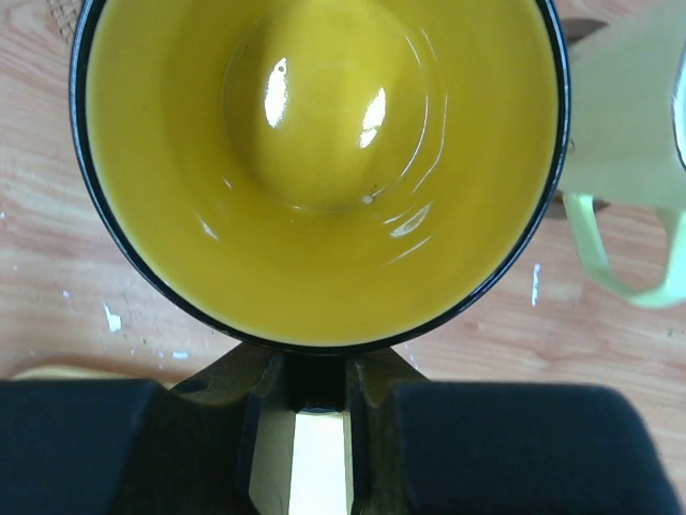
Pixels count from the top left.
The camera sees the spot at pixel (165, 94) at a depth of 9.8 centimeters.
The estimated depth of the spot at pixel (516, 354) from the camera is 26.8 centimeters.
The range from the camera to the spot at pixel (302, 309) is 9.5 centimeters.
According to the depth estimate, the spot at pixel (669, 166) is 13.0 centimeters from the camera.
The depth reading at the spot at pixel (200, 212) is 10.4 centimeters.
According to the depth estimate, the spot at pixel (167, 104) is 10.0 centimeters from the camera.
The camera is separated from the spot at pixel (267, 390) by 7.2 centimeters.
